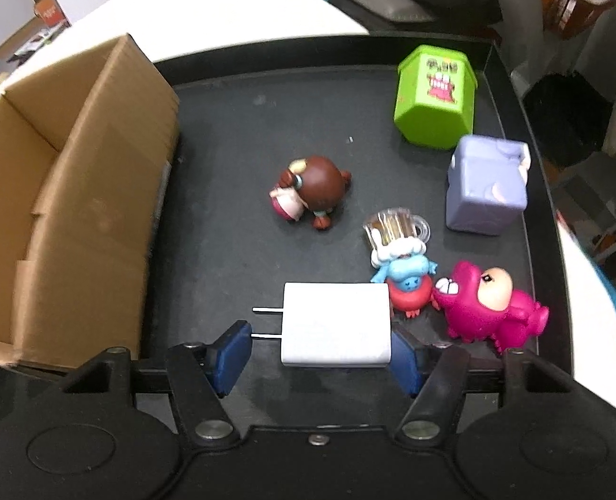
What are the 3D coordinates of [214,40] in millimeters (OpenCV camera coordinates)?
(-97, -212, 304)

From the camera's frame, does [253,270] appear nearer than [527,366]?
No

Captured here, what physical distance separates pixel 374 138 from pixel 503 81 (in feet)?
0.354

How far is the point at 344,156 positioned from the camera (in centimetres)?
22.4

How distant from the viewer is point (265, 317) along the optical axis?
0.195 m

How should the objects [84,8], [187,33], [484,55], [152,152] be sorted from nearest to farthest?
[152,152] < [484,55] < [187,33] < [84,8]

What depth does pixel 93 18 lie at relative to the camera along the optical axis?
0.399 meters

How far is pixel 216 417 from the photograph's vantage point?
0.198 ft

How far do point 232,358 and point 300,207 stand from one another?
10.9 centimetres

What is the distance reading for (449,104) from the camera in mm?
176

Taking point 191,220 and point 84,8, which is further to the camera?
point 84,8

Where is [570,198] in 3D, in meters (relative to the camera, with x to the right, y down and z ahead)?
(0.617, -0.119, 0.655)

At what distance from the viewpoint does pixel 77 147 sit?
0.443ft

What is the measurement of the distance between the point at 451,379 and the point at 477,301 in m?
0.090

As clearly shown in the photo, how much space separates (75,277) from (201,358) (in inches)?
3.19

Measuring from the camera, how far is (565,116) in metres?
0.434

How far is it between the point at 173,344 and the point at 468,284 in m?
0.166

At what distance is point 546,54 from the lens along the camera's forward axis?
1.193ft

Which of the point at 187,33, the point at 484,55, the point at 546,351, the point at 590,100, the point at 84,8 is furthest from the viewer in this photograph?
the point at 84,8

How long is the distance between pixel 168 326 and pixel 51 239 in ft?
0.317

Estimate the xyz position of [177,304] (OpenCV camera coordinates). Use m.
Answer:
(-0.080, 0.033, 0.204)

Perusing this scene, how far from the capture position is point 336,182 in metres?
0.188

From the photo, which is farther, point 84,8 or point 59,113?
point 84,8
